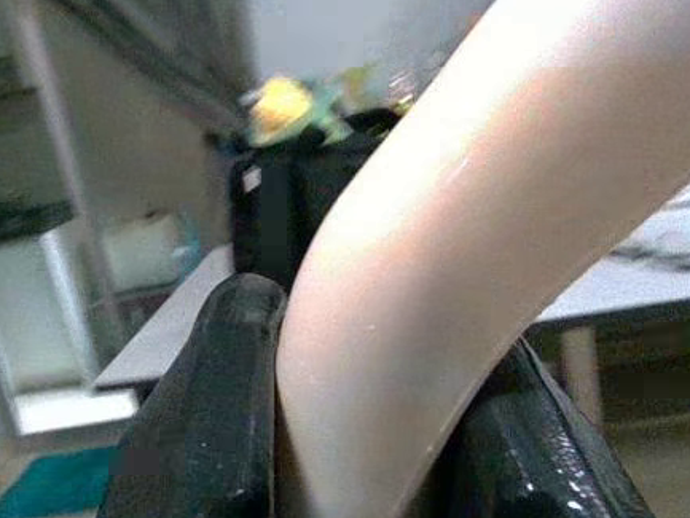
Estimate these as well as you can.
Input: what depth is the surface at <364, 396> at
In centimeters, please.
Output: 6.4 cm.
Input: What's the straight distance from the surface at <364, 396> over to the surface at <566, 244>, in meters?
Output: 0.024 m.
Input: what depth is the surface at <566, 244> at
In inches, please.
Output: 2.5 in.
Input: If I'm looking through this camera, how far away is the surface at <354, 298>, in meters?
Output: 0.062 m.
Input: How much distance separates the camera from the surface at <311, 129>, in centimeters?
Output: 69.8 cm.
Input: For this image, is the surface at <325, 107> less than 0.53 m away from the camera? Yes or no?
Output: No.
